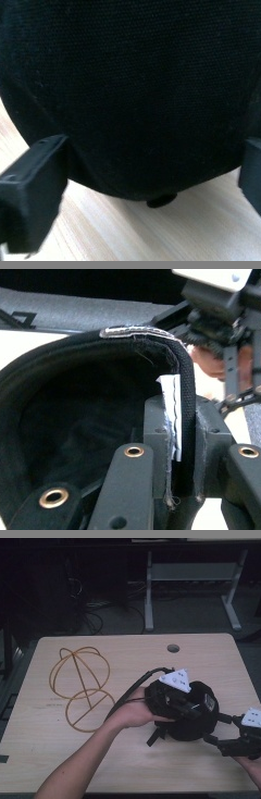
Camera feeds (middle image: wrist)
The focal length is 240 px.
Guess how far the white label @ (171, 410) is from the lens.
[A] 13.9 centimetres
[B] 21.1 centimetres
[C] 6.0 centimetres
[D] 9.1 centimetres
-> D
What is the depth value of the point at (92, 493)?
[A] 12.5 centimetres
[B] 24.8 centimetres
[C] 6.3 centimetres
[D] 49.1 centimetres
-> C
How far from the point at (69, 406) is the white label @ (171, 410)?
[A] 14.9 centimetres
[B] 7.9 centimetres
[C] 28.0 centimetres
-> B
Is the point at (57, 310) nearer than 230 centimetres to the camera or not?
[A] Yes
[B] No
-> A
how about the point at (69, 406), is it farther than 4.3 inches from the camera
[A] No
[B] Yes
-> B
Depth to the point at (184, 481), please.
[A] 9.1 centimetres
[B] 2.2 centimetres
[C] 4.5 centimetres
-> A
